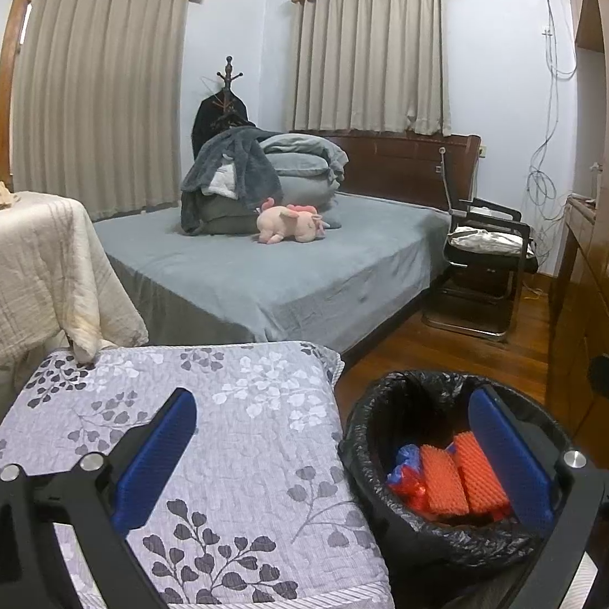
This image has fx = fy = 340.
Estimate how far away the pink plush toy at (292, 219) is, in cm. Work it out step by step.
Real size: about 28.2 cm
Endpoints: (257, 221), (321, 219)
Apparent size = sqrt((321 - 257)^2 + (221 - 219)^2) = 64 px
Depth = focal length * real size / apparent size = 340 * 28.2 / 64 = 149.8 cm
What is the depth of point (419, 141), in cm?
237.1
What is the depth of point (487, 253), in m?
1.508
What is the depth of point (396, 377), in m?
0.502
